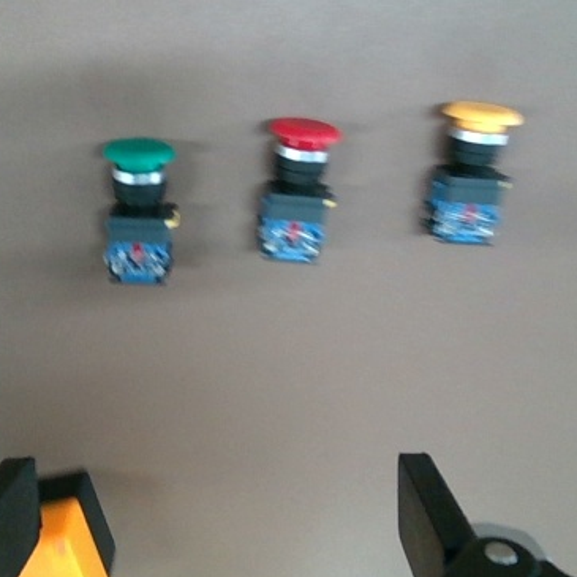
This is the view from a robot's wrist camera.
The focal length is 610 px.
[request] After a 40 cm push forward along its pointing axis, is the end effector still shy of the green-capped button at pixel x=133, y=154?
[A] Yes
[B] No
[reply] [B] No
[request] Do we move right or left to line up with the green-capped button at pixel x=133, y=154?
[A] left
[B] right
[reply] [A] left
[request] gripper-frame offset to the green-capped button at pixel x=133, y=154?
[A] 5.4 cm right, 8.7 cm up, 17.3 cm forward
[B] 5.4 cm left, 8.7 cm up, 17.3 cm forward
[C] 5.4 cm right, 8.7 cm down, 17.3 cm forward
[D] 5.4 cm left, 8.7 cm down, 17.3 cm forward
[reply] [B] 5.4 cm left, 8.7 cm up, 17.3 cm forward
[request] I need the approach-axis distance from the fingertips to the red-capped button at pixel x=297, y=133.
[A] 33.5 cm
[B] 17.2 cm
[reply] [B] 17.2 cm
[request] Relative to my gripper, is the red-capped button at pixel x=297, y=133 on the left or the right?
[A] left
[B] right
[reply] [B] right
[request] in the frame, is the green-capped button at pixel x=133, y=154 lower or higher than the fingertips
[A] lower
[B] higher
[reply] [B] higher
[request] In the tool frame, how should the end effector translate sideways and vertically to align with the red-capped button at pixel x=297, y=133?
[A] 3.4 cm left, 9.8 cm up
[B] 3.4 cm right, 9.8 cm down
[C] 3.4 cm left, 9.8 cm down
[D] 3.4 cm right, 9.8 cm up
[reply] [D] 3.4 cm right, 9.8 cm up
